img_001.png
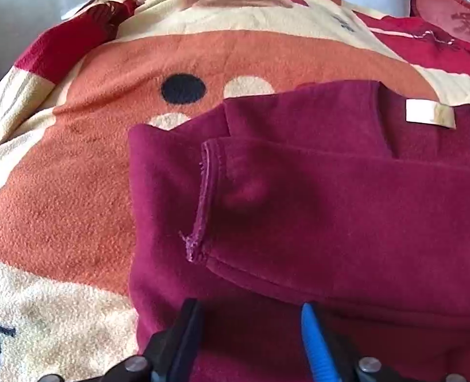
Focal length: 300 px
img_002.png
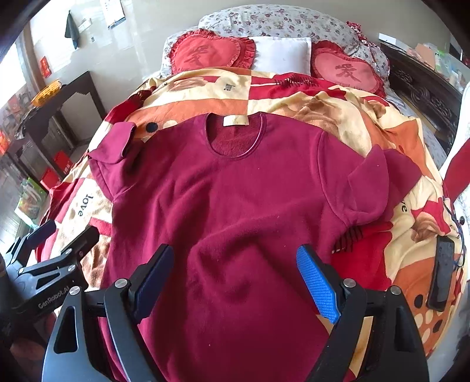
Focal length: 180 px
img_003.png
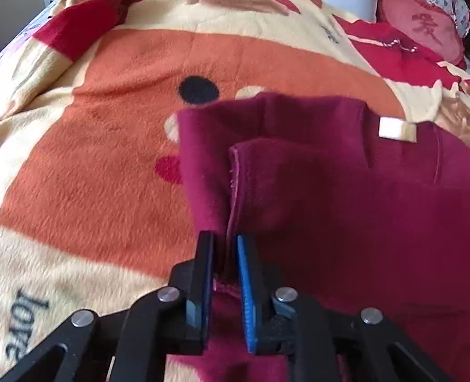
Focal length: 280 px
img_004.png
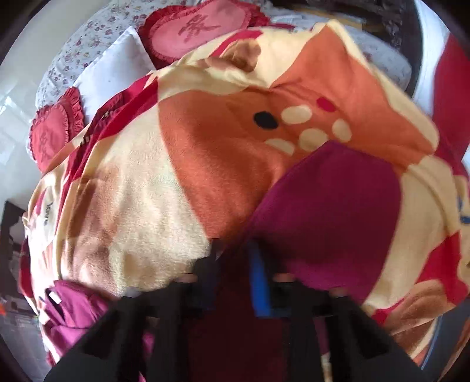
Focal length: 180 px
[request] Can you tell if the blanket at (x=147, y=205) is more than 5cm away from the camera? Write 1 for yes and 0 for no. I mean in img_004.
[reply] 1
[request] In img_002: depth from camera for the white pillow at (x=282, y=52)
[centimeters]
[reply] It's 58.3cm away.
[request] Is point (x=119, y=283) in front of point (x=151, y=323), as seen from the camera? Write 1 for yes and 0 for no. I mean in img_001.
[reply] 0
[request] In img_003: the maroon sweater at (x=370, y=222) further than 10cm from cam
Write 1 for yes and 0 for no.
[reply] 1
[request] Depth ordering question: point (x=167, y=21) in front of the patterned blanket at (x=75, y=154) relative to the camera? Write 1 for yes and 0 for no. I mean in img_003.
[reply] 0
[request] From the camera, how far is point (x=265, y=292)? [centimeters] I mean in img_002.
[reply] About 17.0cm from the camera.
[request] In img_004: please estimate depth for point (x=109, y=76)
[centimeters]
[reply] Roughly 36.1cm.
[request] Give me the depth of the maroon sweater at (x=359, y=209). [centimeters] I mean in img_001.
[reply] Estimated at 14.7cm.
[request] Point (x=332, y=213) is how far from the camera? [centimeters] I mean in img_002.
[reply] Around 20.6cm.
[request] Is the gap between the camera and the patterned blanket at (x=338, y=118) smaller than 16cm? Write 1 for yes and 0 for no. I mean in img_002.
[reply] 0
